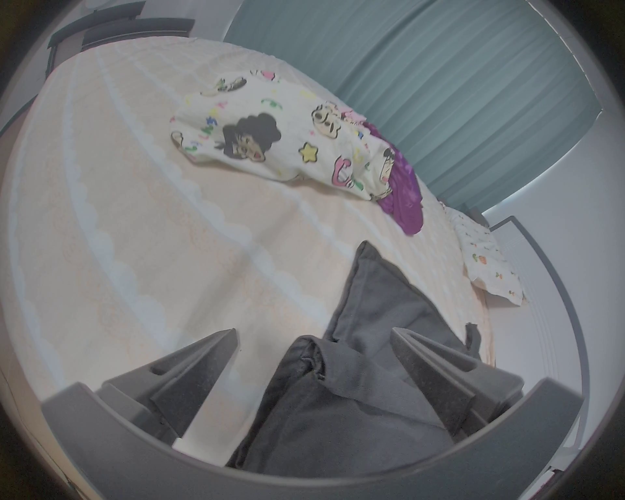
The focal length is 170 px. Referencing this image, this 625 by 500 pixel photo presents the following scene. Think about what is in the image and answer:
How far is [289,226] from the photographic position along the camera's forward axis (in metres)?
0.152

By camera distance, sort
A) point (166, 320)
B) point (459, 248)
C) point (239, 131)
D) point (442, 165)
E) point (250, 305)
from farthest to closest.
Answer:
point (442, 165), point (459, 248), point (239, 131), point (250, 305), point (166, 320)

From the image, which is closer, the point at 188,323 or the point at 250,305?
the point at 188,323

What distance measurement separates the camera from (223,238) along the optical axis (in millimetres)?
114

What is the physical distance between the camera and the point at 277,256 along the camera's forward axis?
0.435 ft

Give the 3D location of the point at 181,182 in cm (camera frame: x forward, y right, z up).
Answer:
(11.1, -10.6, 5.5)

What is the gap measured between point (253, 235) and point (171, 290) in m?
0.070

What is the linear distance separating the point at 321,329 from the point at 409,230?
0.276m

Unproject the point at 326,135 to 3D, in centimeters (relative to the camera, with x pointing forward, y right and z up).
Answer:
(16.7, 1.6, 12.8)

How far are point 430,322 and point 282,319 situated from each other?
0.228m

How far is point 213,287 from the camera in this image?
0.315ft

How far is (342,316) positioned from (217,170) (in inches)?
6.78

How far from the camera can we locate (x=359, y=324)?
5.62 inches

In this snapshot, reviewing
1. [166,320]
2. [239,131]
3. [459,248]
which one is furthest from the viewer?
[459,248]

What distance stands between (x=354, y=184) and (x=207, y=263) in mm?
210

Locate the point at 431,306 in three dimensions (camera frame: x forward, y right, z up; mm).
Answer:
(224, 186, -87)

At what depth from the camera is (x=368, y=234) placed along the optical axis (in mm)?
220

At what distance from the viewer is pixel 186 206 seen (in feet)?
0.349

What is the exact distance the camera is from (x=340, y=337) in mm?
127

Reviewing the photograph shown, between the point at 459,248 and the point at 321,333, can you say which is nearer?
the point at 321,333

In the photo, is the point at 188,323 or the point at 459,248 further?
the point at 459,248

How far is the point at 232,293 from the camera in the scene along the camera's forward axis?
10.3 centimetres

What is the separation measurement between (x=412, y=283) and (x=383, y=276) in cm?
8.8
